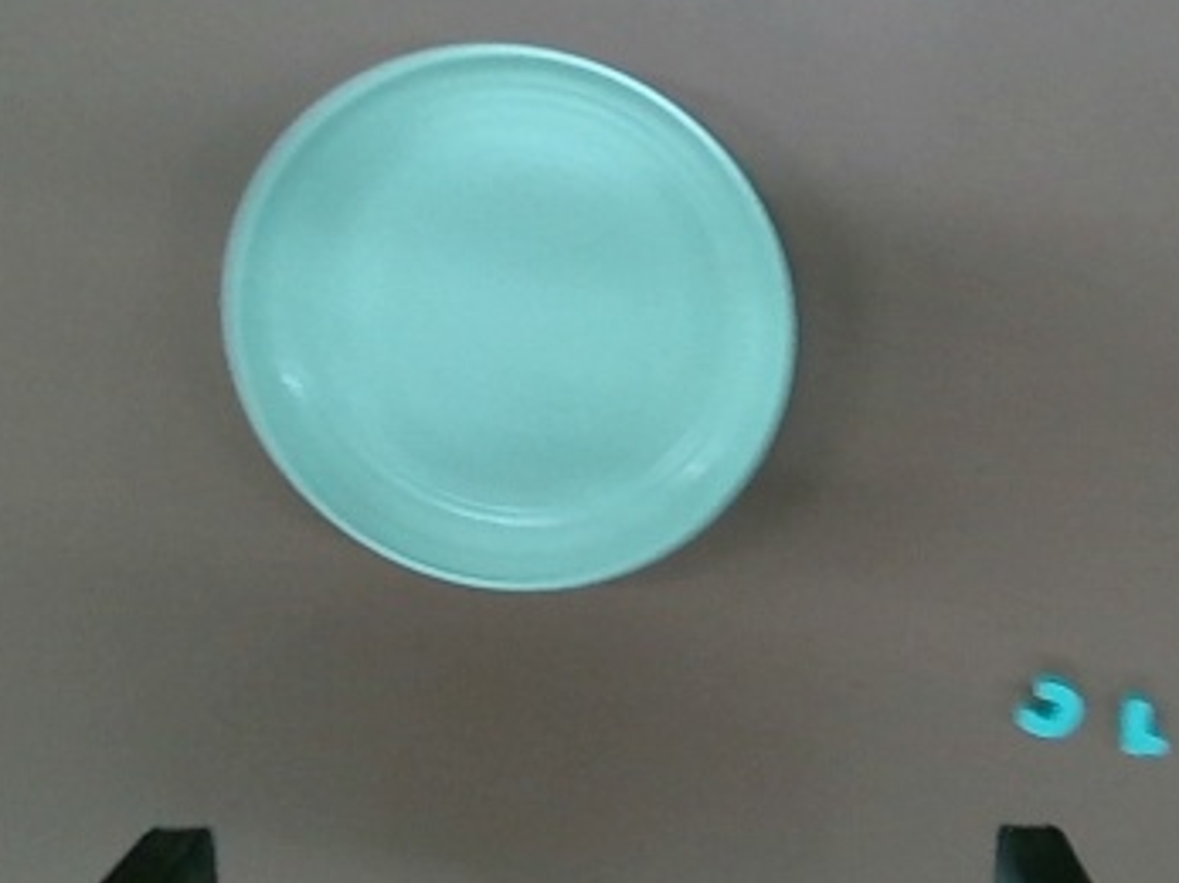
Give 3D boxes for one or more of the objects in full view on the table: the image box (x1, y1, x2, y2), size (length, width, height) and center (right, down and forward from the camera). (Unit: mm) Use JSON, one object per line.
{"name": "turquoise plate", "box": [221, 44, 795, 591], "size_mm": [193, 192, 21], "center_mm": [-27, -42, 476]}

